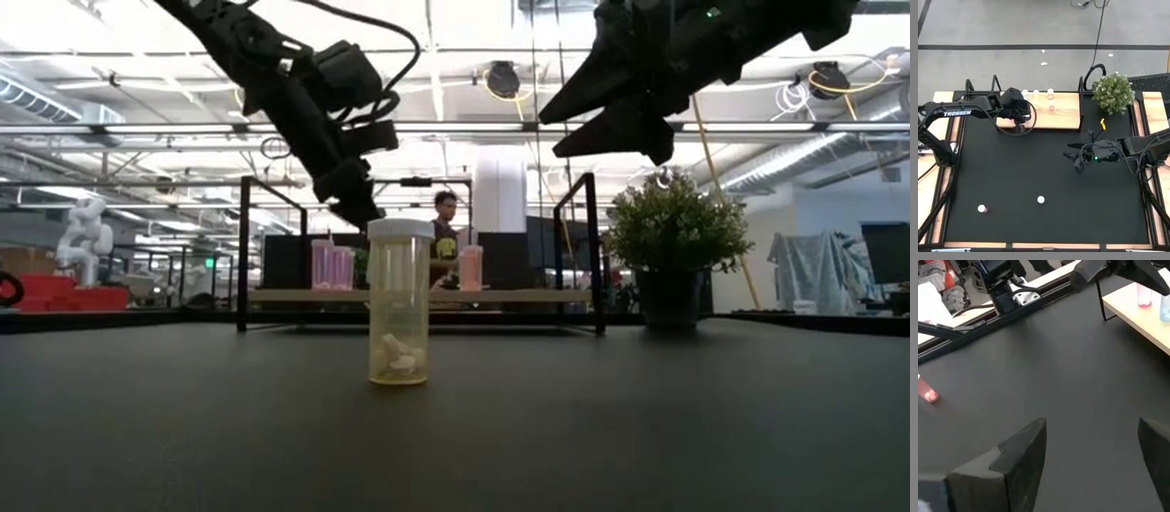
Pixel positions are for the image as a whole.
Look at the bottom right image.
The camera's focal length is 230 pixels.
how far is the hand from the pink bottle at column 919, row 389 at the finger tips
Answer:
about 41.3cm
